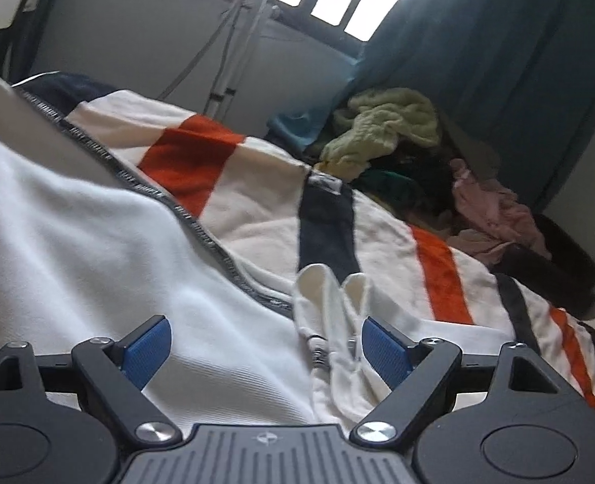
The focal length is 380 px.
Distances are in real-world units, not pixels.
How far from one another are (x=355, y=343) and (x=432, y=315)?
23.4cm

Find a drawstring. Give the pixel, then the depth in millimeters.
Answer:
(340, 299), 335 millimeters

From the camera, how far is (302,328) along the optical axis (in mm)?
298

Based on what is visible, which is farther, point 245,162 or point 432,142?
point 432,142

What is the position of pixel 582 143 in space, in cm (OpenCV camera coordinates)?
(167.5, -55.3, 168.7)

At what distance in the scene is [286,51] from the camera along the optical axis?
4.868ft

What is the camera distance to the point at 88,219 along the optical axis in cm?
22.8

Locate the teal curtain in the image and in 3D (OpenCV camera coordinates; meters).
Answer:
(517,56), at (1.097, -0.888, 1.462)

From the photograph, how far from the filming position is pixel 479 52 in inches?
57.41

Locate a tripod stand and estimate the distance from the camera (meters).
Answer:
(244, 31), 1.369 meters

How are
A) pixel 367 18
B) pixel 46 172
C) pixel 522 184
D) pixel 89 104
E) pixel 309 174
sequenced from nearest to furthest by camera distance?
pixel 46 172
pixel 89 104
pixel 309 174
pixel 367 18
pixel 522 184

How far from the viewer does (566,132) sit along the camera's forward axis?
5.475 feet

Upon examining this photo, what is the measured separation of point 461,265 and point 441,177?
0.791 m

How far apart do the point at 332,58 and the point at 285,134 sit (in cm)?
46.9

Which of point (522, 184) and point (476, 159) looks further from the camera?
point (522, 184)

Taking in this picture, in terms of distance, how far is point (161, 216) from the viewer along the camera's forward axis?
10.77 inches

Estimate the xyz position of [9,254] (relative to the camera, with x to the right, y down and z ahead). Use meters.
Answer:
(-0.155, 0.008, 0.162)

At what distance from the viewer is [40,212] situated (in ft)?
0.663

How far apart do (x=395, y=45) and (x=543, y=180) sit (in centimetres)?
117.4

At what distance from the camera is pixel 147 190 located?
29.3 cm

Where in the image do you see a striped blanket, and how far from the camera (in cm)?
[213, 162], 48.0 cm
